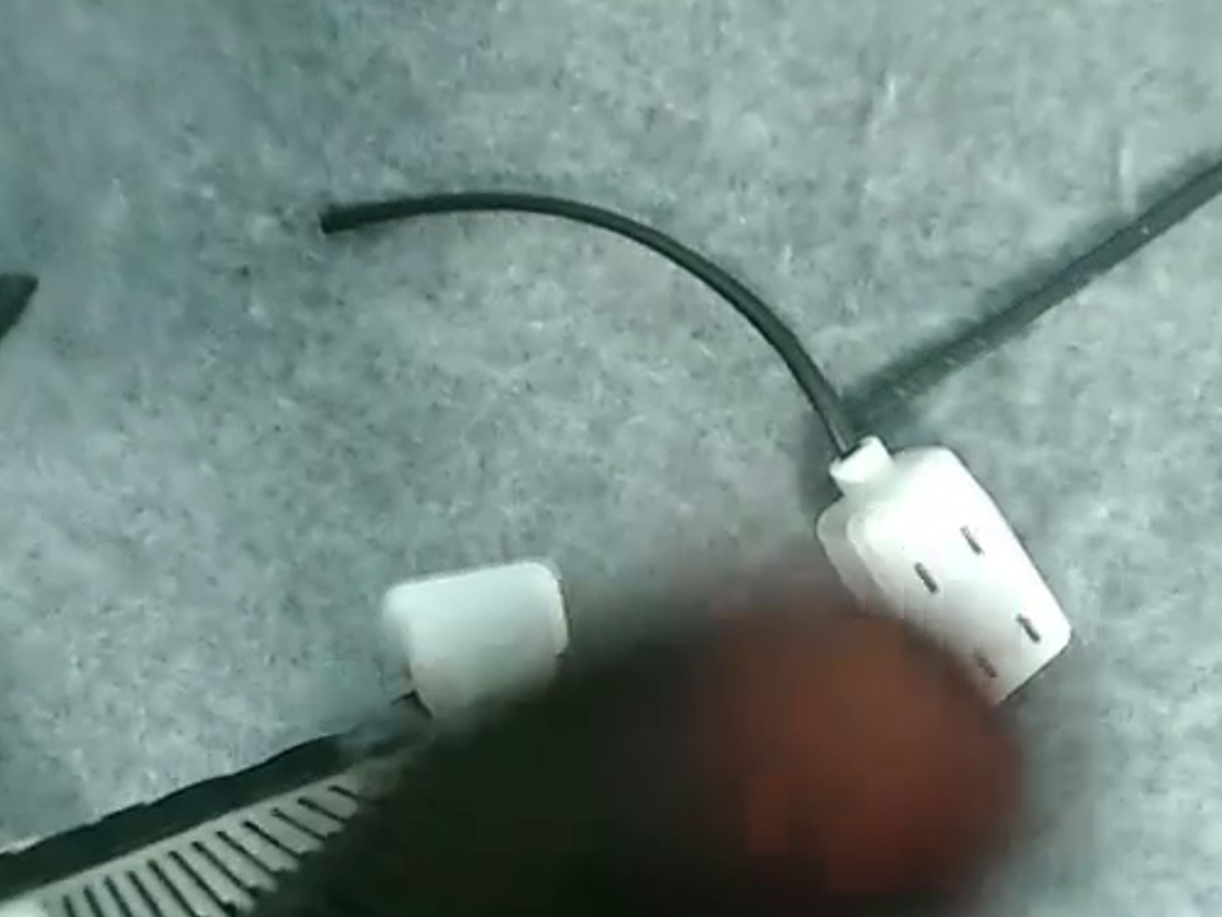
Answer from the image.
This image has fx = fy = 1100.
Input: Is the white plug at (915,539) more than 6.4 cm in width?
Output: Nope.
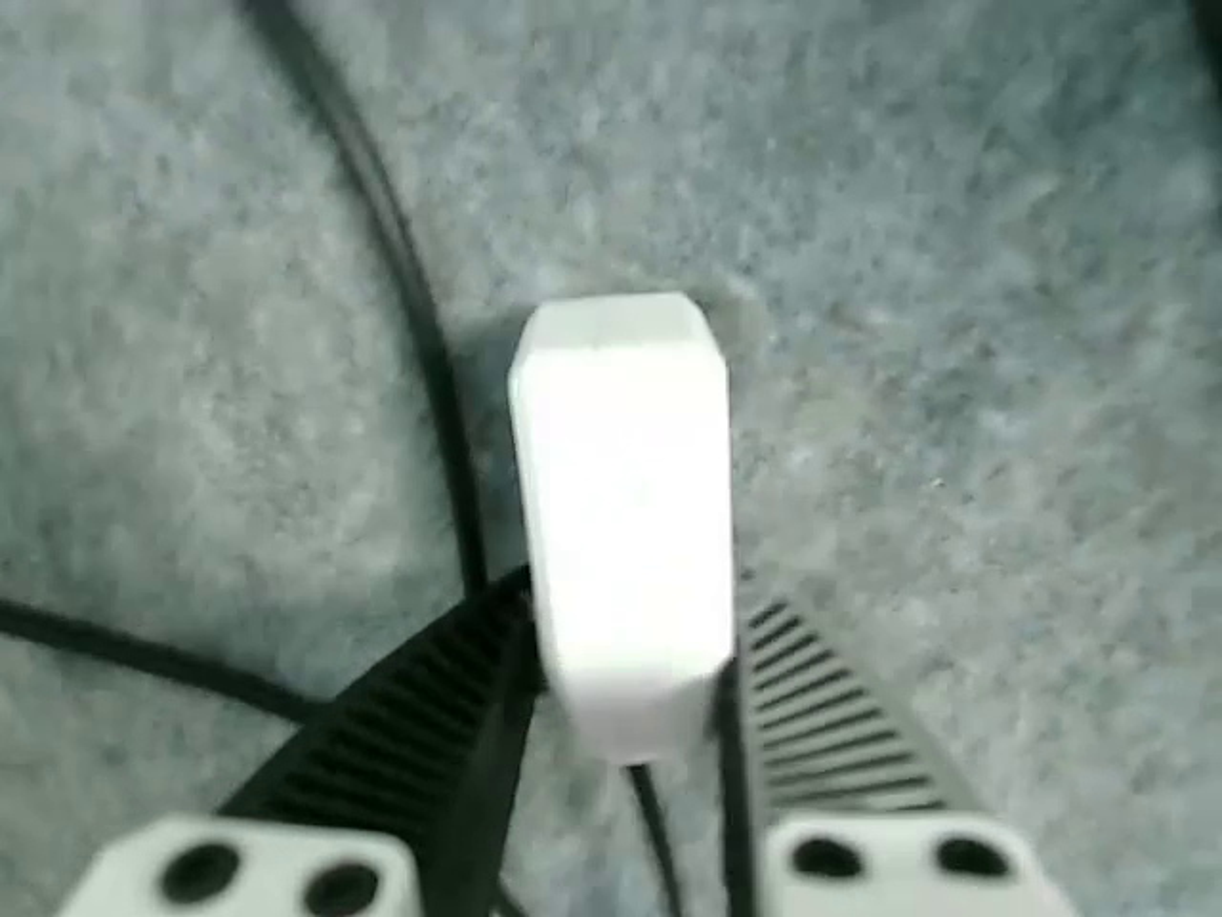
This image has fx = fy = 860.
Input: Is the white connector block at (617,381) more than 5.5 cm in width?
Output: Nope.
